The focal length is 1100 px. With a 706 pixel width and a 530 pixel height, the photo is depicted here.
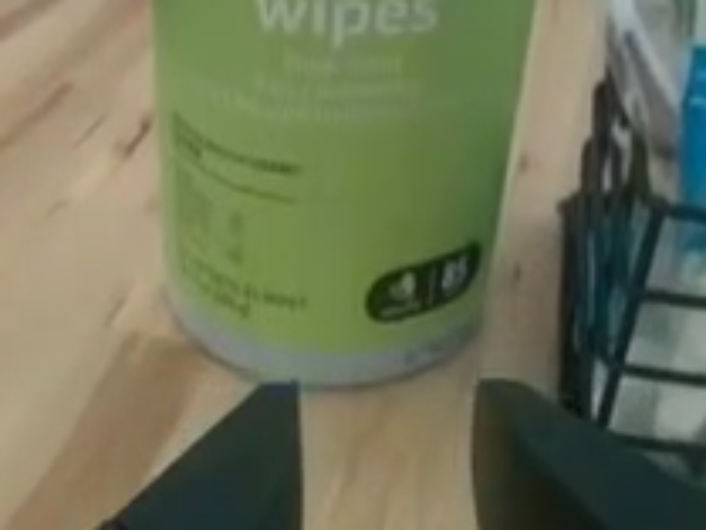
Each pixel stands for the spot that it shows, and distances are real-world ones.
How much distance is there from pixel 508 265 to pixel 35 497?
17.9cm

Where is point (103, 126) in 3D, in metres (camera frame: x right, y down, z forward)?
(-0.105, -0.058, 0.451)

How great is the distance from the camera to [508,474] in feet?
0.306

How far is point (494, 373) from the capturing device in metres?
0.339

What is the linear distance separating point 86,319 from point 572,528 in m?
0.290

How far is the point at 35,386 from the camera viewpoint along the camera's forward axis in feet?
1.061

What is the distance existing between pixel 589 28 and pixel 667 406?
1.056ft

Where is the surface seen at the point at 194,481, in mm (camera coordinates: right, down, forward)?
(-12, 16, 80)

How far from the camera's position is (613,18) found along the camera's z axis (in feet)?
0.817

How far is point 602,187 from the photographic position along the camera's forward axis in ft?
1.050

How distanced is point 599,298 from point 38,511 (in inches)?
6.25

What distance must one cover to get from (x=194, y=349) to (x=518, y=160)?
170 mm

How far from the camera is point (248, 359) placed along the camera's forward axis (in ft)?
1.073

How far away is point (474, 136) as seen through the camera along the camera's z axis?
292mm

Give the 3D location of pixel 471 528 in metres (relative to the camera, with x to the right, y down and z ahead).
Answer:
(0.030, 0.069, 0.290)

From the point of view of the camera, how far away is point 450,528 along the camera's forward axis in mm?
290

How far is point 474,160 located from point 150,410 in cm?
11.8

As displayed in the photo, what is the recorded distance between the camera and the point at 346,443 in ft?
1.025
